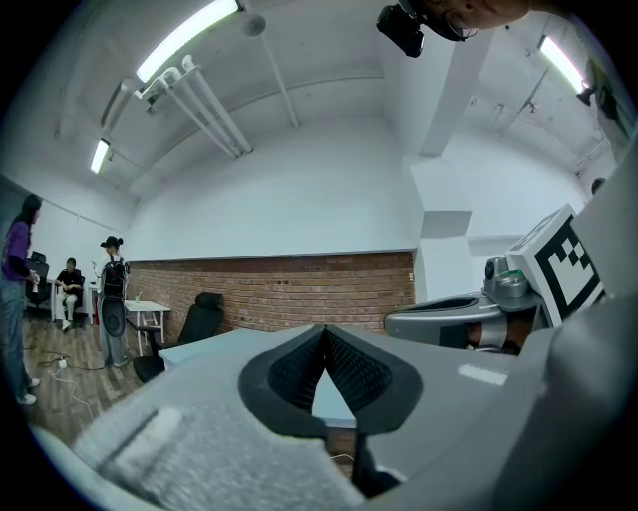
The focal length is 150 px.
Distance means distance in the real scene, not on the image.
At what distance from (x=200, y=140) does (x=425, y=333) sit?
2867mm

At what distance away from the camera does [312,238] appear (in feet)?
3.799

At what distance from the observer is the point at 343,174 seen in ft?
4.070

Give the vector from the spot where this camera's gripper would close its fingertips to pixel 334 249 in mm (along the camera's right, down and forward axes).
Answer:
(94, -72, 998)

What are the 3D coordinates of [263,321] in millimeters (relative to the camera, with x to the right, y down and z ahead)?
(-505, 625, 1210)

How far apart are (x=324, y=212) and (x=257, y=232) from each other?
0.612 m

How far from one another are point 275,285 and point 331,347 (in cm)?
126.6

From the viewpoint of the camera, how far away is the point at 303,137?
4.775 feet

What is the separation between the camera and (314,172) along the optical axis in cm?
130.1

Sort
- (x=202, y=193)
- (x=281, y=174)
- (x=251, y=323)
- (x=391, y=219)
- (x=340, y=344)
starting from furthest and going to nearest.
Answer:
1. (x=202, y=193)
2. (x=281, y=174)
3. (x=251, y=323)
4. (x=391, y=219)
5. (x=340, y=344)

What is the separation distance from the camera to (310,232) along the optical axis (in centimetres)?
117.2

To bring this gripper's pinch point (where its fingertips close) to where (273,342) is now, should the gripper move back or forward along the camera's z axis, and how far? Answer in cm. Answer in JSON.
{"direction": "back", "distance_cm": 3.4}

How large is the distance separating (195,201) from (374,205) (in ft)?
6.983

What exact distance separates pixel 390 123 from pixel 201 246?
2506 mm

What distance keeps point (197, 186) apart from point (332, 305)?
7.556ft

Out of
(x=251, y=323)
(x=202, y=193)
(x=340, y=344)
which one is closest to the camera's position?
(x=340, y=344)

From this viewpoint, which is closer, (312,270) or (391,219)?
(391,219)

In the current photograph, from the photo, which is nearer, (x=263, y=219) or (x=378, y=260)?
(x=378, y=260)

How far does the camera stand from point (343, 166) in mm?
1261

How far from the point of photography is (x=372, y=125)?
4.388 feet

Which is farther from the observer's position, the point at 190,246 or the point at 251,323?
the point at 190,246

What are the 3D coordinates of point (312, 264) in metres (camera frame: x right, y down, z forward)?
(-0.069, 0.114, 1.252)

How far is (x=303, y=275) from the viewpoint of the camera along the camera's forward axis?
124.6cm

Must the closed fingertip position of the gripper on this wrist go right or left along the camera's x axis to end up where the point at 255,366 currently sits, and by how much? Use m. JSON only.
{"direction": "left", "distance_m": 0.035}

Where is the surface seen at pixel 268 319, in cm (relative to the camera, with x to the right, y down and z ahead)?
(-45.6, 60.0, 120.8)

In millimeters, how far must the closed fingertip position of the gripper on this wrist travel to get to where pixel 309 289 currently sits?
1135

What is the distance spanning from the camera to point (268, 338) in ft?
0.264
